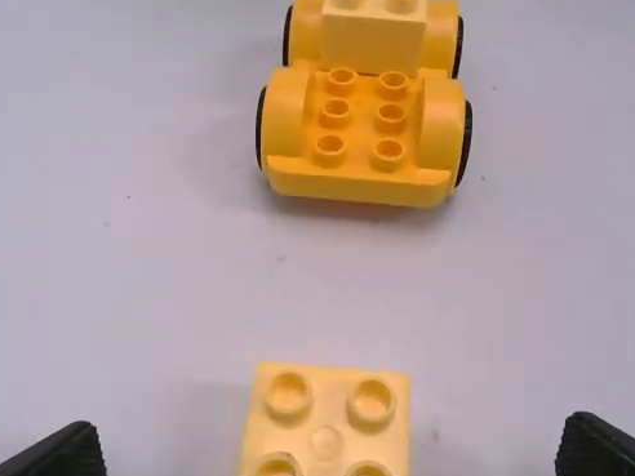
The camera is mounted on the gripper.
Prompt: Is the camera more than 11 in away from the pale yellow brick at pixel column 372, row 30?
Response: no

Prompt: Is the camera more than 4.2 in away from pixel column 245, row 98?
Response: yes

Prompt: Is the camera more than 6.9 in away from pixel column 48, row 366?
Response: no

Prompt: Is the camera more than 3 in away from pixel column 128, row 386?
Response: yes

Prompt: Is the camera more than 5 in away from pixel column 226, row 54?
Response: yes

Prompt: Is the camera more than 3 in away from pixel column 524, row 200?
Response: yes

